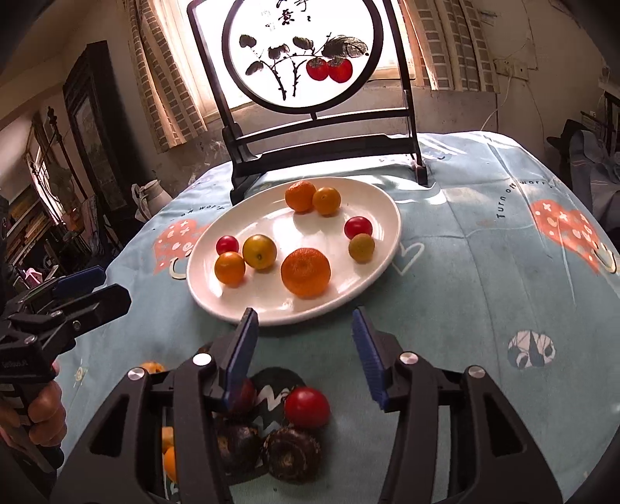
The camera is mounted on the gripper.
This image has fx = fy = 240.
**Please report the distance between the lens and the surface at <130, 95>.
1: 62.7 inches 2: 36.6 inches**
2

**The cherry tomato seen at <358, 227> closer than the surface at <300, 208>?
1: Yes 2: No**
1

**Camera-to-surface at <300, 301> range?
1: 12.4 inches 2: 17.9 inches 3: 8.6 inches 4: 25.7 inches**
3

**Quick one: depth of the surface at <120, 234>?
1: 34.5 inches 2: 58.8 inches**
2

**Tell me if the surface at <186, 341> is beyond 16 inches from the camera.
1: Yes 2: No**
2

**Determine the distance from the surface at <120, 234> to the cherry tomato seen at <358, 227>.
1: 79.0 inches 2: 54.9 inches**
1

